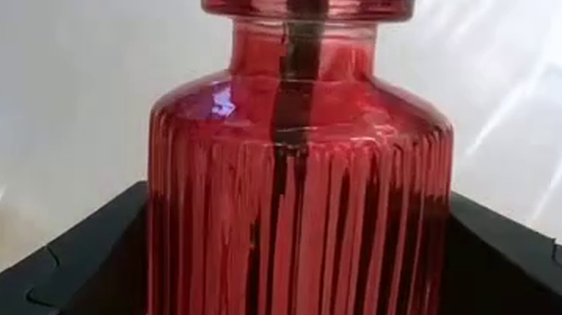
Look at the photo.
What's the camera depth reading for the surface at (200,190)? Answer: 8.0 centimeters
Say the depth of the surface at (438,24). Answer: 27.6 centimeters
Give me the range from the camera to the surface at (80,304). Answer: 6.3 centimeters
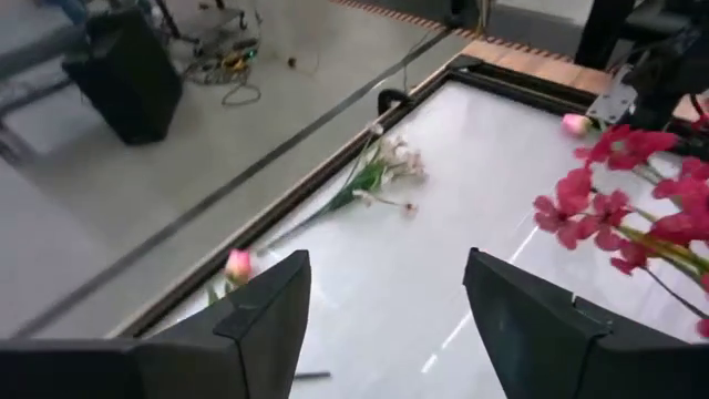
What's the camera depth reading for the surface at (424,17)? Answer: 286.1 centimeters
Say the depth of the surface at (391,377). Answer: 41.5 centimeters
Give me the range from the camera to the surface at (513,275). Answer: 8.6 centimeters
